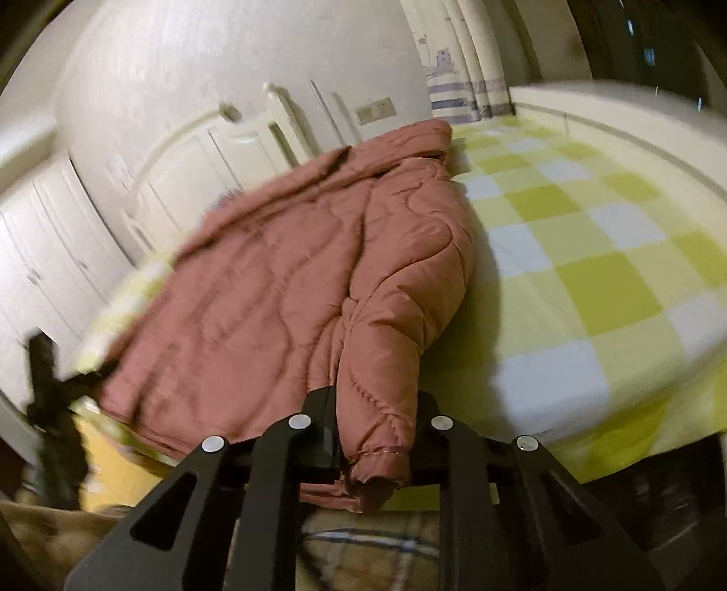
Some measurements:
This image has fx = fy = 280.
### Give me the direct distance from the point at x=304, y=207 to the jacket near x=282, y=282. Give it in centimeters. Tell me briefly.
Looks like 16.2 centimetres.

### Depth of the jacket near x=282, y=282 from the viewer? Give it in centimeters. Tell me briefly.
Its depth is about 23.0 centimetres.

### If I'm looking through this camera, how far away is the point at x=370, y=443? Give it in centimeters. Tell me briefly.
About 6.9 centimetres.

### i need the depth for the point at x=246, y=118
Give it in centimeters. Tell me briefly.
Its depth is about 112.6 centimetres.

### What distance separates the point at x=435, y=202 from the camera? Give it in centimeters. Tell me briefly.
About 20.5 centimetres.

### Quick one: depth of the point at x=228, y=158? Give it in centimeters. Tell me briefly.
Depth: 123.9 centimetres.

